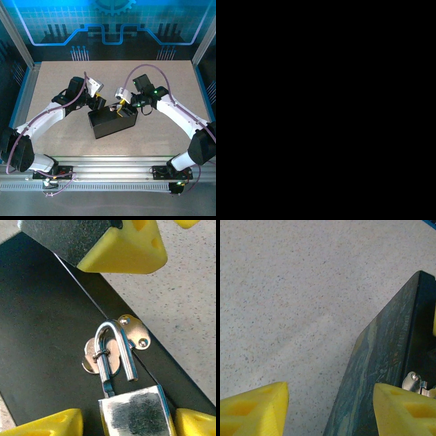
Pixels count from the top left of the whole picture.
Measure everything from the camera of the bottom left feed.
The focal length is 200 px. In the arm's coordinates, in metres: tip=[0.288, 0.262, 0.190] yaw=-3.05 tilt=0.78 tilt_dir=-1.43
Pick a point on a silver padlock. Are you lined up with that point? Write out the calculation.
Silver padlock: pixel (136, 421)
Going straight down, the gripper lands at: (128, 418)
Gap right in the picture: about 0.004 m
Gap up in the picture: about -0.001 m
Picture right, in the arm's axes = (cos(yaw), sin(yaw)) = (cos(-3.05), sin(-3.05)) = (-0.996, -0.091)
Picture up, in the arm's axes = (-sin(yaw), cos(yaw)) = (0.091, -0.996)
Move = gap right * picture right + gap up * picture up = 0.004 * (-0.996, -0.091) + (-0.001) * (0.091, -0.996) = (-0.004, 0.001) m
Target = tip + move = (0.288, 0.262) + (-0.004, 0.001) = (0.284, 0.263) m
Distance to move = sqrt((-0.004)^2 + 0.001^2) = 0.004 m
Lined up (within 0.02 m)? 0.004 < 0.02, so yes
